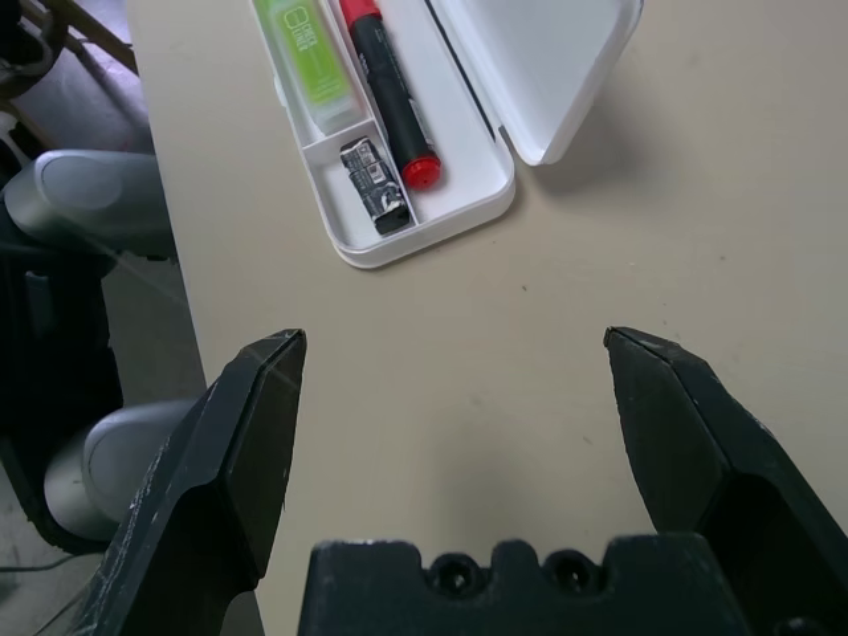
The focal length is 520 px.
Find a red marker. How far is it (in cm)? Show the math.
Location: (419, 164)
Edges: (375, 98), (406, 85)
Apparent span = √((406 - 375)² + (98 - 85)²) = 34 px
True span ≈ 1.5 cm
Distance = focal length · true span / apparent span = 520 · 1.5 / 34 = 22.9 cm
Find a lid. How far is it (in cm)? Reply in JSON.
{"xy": [543, 56], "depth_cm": 19.4}
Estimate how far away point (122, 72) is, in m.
1.415
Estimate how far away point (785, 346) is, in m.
0.196
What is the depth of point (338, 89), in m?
0.250
